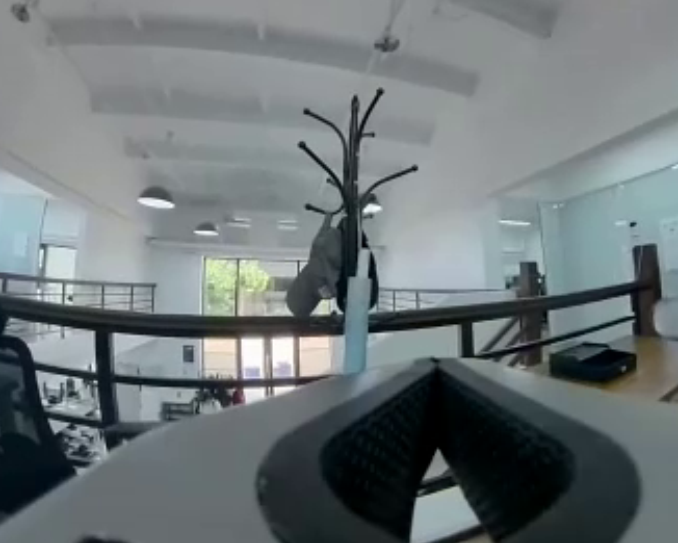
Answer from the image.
What's the z-distance of the black coat stand at pixel (356, 154) from the camera? (Unit: feet) Reply in plain English.
Answer: Seen from the camera, the black coat stand at pixel (356, 154) lies at a depth of 3.1 feet.
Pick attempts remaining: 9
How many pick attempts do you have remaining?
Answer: I have 9 pick attempts remaining.
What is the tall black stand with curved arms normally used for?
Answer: Hanging coats, hats and bags
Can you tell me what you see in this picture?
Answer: I see a bright, white-walled upper floor with dark railings, a black stand with grey and dark items hanging on it, a pale surface in front of me, and large windows in the background.
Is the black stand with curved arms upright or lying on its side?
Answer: Upright
